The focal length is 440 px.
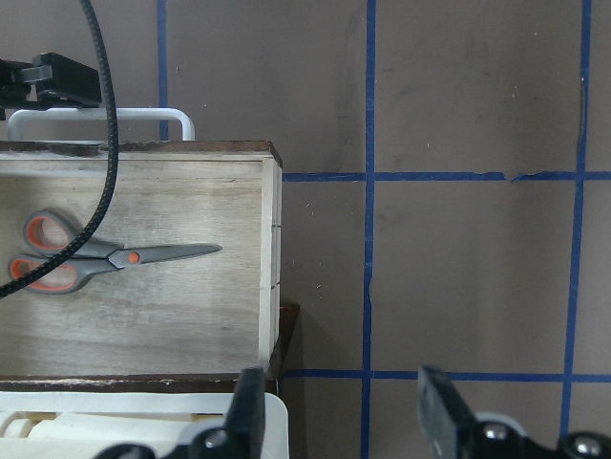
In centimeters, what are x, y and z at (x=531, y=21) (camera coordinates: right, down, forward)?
(25.0, -23.3, 49.1)

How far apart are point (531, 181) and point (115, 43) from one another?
51.1 centimetres

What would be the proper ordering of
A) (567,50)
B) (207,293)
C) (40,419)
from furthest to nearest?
(567,50) → (207,293) → (40,419)

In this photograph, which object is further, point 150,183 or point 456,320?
point 456,320

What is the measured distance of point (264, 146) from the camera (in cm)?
35.1

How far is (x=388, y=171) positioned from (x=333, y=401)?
28.7cm

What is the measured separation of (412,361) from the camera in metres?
0.536

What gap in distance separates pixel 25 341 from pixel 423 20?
535mm

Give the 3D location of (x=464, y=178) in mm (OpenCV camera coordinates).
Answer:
(182, -61, 512)

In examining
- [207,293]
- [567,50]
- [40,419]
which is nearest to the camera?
[40,419]

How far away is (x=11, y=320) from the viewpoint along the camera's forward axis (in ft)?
1.404

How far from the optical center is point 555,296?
0.519 meters

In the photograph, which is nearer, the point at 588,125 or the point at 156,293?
the point at 156,293

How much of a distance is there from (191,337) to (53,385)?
0.387 feet

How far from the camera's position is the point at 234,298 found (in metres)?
0.414

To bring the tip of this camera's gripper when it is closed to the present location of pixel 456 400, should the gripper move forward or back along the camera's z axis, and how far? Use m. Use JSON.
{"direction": "back", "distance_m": 0.033}

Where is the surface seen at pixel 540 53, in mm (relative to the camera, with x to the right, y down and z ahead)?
(262, -199, 494)

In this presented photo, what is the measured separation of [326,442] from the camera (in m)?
0.552

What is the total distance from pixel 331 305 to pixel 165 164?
0.843ft

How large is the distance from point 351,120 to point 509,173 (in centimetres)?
19.1

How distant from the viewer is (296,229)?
20.86 inches

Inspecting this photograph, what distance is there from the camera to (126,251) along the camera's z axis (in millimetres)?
417

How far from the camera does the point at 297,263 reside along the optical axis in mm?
534

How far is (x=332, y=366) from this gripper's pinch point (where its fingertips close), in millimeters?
398

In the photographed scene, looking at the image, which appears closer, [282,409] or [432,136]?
[282,409]

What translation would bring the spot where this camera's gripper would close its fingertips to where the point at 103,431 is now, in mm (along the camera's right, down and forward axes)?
(-145, 73, 128)

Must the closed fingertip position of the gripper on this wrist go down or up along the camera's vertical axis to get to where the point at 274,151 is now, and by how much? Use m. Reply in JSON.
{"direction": "up", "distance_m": 0.124}
